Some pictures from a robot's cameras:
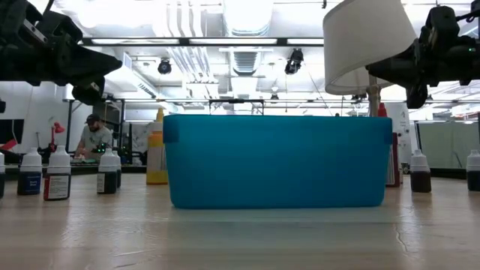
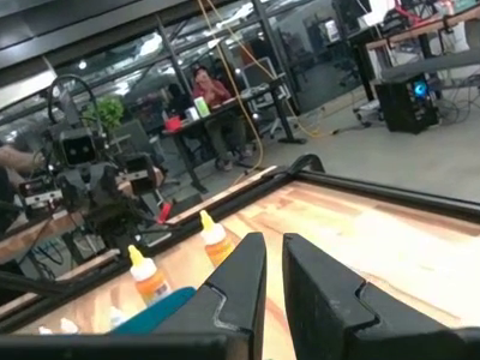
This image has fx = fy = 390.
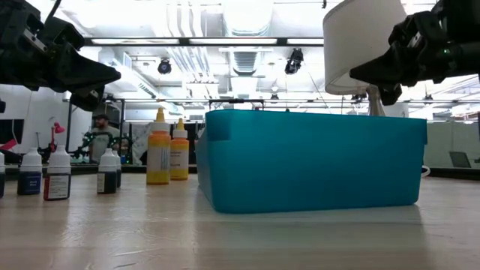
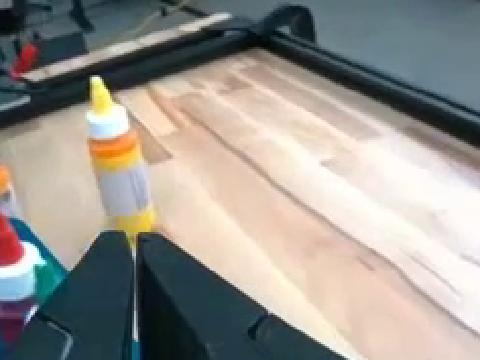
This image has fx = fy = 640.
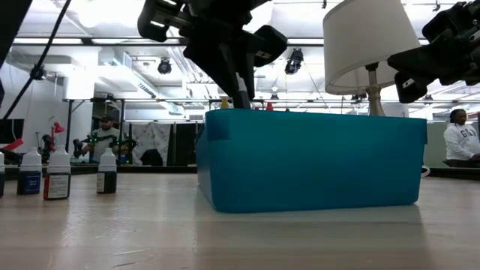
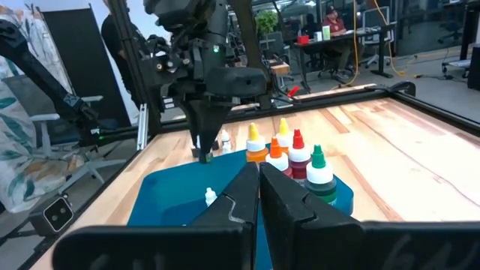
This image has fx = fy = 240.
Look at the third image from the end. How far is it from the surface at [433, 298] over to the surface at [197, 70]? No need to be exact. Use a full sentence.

The Euclidean distance from the surface at [433, 298] to the surface at [197, 70] measures 0.5 m.

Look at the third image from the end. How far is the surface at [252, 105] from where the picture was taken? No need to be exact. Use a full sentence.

Seen from the camera, the surface at [252, 105] lies at a depth of 0.6 m.

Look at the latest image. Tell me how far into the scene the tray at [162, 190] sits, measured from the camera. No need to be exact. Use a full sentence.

The tray at [162, 190] lies at roughly 0.4 m from the camera.

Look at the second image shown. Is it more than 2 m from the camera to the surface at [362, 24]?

Yes.

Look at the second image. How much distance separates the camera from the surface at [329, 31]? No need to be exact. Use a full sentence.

The surface at [329, 31] sits 5.1 m from the camera.

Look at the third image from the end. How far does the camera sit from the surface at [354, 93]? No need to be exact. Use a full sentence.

By my estimate, the surface at [354, 93] is 0.6 m from the camera.

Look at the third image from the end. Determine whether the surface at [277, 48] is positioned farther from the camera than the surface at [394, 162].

Yes.

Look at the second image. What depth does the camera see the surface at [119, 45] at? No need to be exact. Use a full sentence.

Relative to the camera, the surface at [119, 45] sits at a depth of 4.8 m.

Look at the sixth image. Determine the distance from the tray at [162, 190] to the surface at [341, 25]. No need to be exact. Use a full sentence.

Going straight from the tray at [162, 190] to the surface at [341, 25] covers 4.0 m.

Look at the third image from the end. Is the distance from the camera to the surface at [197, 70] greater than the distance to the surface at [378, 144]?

Yes.

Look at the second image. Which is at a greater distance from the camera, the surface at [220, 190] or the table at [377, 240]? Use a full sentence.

Between the table at [377, 240] and the surface at [220, 190], the one that lies farther from the camera is the surface at [220, 190].

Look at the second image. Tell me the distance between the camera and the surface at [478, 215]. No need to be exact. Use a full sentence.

In camera coordinates, the surface at [478, 215] has a depth of 0.4 m.

